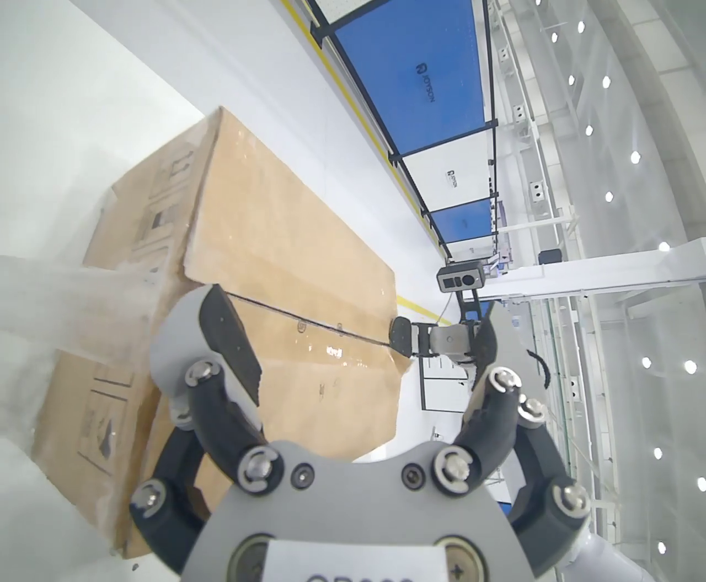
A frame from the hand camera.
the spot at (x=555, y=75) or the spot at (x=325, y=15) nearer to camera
The spot at (x=325, y=15).
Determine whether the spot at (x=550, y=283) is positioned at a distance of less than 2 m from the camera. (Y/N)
N.
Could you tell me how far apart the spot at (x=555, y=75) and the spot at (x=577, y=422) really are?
Approximately 7.3 m.
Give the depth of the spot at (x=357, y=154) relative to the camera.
Approximately 2.1 m.
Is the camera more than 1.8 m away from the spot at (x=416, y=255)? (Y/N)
Y.
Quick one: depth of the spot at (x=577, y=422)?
Approximately 5.5 m.
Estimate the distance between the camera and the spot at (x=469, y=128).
Approximately 2.3 m.
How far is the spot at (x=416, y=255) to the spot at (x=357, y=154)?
Approximately 1.5 m.
